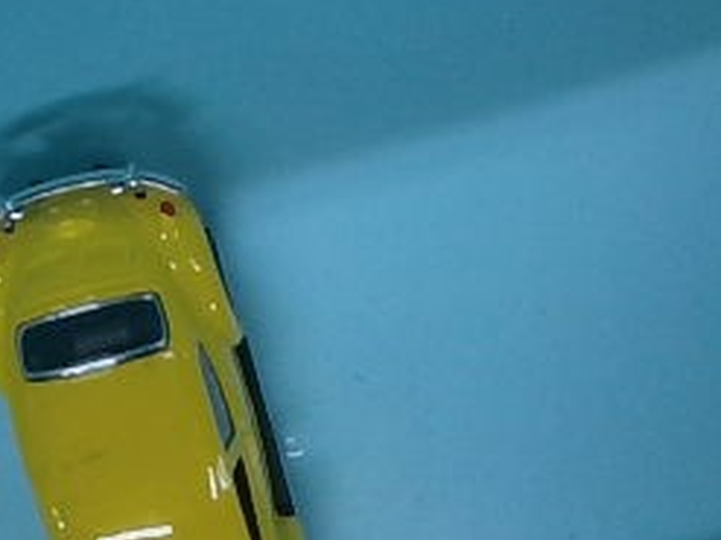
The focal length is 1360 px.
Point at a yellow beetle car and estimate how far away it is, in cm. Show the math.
Position in the image: (97, 307)
Edge pixels: (30, 480), (262, 400)
Span in the image = √((262 - 30)² + (480 - 400)²) = 245 px
True span ≈ 4.5 cm
Depth = focal length × true span / span in the image = 1360 × 4.5 / 245 = 25.0 cm
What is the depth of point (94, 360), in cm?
22.9
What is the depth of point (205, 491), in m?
0.237
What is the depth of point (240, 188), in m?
0.251
